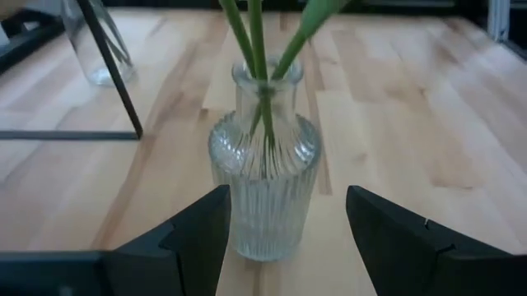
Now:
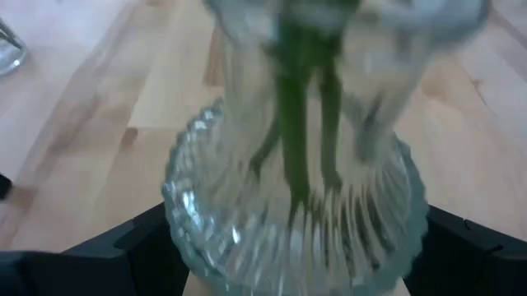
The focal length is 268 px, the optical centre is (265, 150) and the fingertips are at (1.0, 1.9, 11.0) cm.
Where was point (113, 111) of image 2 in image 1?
[191, 100]
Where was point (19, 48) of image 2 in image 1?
[130, 66]
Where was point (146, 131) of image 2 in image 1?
[213, 110]
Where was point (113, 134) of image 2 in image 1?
[193, 111]
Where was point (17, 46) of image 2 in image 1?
[130, 65]
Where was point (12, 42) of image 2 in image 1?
[128, 62]
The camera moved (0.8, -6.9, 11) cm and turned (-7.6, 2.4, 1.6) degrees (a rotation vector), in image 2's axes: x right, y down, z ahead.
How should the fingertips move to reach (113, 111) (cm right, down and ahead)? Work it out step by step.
Match in image 1: (191, 100)
Lens distortion: small
Without the rotation = (191, 100) rotated by (7.6, -2.4, -1.6) degrees = (174, 64)
Disparity in x = 174 - 113 = 61 px
Pixels from centre = 174 - 265 = -91 px
Depth = (focal length * move right - pixels from centre * move ahead) / disparity = (268 * 0.8 - (-91) * 11) / 61 = (214.4 - (-1001)) / 61 = 1215.4 / 61 = 19.9 cm
Right of the camera ≈ -11.5 cm
Down from the camera ≈ -2.9 cm
Offset = (right, down, depth) - fingertips = (-11.5, -2.9, 19.9) - (1.0, 1.9, 11.0) = (-12.5, -4.8, 8.9) cm
Is that point where the fingertips would close? no
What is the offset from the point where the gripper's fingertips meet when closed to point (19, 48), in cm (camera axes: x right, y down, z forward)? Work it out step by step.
Match in image 1: (130, 66)
Lens distortion: small
Without the rotation = (130, 66) rotated by (7.6, -2.4, -1.6) degrees = (105, 27)
Disparity in x = 105 - 19 = 86 px
Pixels from centre = 105 - 265 = -160 px
Depth = (focal length * move right - pixels from centre * move ahead) / disparity = (268 * 0.8 - (-160) * 11) / 86 = (214.4 - (-1760)) / 86 = 1974.4 / 86 = 23.0 cm
Right of the camera ≈ -21.5 cm
Down from the camera ≈ -8.8 cm
Offset = (right, down, depth) - fingertips = (-21.5, -8.8, 23.0) - (1.0, 1.9, 11.0) = (-22.5, -10.7, 12.0) cm
Is that point where the fingertips would close? no
